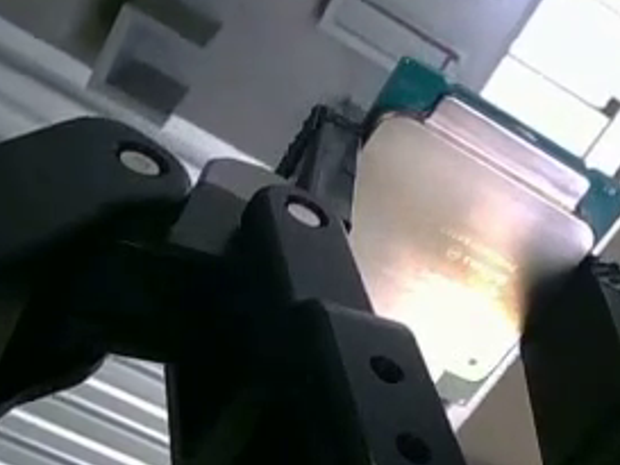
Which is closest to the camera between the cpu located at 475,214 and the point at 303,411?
The point at 303,411 is the nearer one.
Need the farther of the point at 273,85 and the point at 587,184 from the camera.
Probably the point at 273,85.
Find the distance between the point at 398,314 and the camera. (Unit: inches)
About 6.0in from the camera.
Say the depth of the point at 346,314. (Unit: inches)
The point at 346,314 sits about 3.5in away.
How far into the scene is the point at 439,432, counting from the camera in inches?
3.1in, roughly.
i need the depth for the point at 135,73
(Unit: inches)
Maybe 15.0in.
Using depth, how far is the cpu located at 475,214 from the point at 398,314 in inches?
It's about 0.9in.
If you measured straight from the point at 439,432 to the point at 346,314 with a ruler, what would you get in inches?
~0.6in
